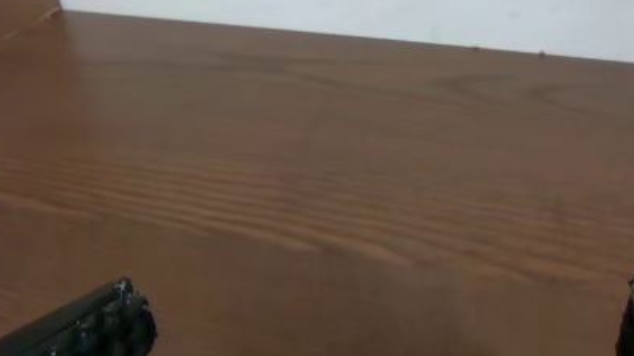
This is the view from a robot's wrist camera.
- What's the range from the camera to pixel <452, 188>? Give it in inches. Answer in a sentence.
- Pixel <452, 188> lies at roughly 14.8 inches from the camera.
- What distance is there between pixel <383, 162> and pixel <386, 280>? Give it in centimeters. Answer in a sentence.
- The segment joining pixel <383, 162> and pixel <386, 280> has a length of 12.0 centimeters.
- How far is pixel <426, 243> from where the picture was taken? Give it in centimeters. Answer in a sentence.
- The estimated depth of pixel <426, 243> from the camera is 33.3 centimeters.
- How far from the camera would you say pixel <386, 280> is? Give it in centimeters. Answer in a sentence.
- The range from the camera to pixel <386, 280> is 31.2 centimeters.
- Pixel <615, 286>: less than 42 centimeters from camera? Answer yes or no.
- yes
